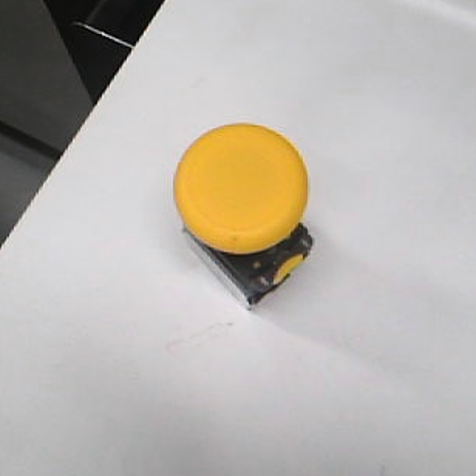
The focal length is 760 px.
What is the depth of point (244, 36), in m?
0.317
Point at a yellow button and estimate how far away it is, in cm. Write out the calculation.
Location: (241, 178)
Edges: (175, 188), (306, 188)
Size in pixels = 306 - 175 = 131 px
Actual size ~ 3.7 cm
Distance = focal length * actual size / size in pixels = 760 * 3.7 / 131 = 21.5 cm
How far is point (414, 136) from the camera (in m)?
0.295
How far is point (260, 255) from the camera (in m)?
0.239
